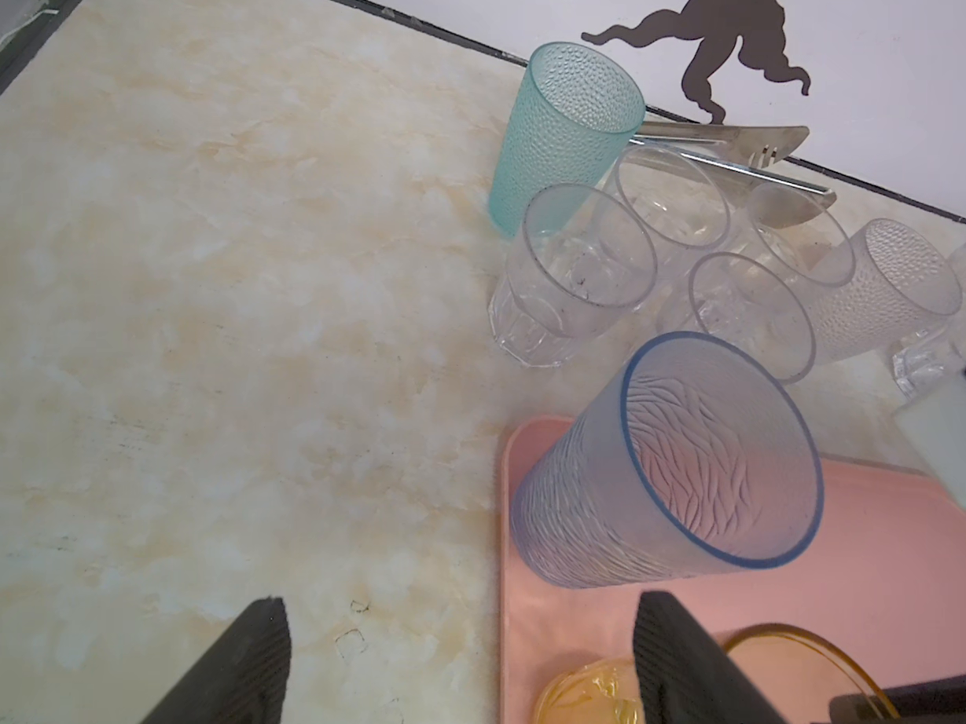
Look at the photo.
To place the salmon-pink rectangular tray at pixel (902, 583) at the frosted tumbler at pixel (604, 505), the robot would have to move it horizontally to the left in the image.
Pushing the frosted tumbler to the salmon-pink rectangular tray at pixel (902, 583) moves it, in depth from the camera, farther
